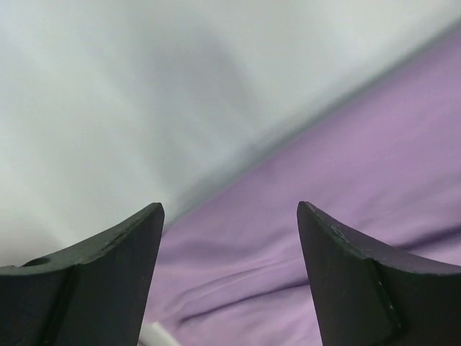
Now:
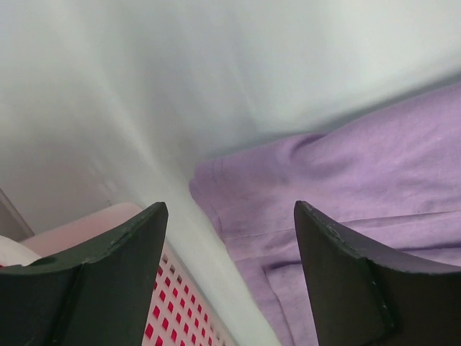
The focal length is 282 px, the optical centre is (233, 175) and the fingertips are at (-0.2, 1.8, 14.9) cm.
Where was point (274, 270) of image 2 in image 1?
[182, 324]
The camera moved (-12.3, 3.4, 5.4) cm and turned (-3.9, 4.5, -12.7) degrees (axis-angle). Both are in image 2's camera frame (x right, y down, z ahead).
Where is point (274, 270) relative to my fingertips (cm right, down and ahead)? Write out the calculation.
Same point in image 1: (182, 324)
Lens distortion: small
With the camera's turn undone = (182, 324) rotated by (3.9, -4.5, 12.7) degrees = (132, 286)
Parallax in x = 132 - 274 = -142 px
Pixels from centre = 132 - 233 = -101 px
Depth = (focal length * move right - pixels from centre * move ahead) / parallax = (282 * (-12.3) - (-101) * 5.4) / (-142) = (-3468.6 - (-545.4)) / (-142) = -2923.2 / (-142) = 20.6 cm
Right of the camera = (x - centre x) * depth / focal length = (274 - 233) * 20.6 / 282 = 3.0 cm
Down from the camera = (y - centre y) * depth / focal length = (270 - 175) * 20.6 / 282 = 6.9 cm
Offset = (right, down, depth) - fingertips = (3.0, 6.9, 20.6) - (-0.2, 1.8, 14.9) = (3.2, 5.1, 5.7) cm
Between the fingers? no
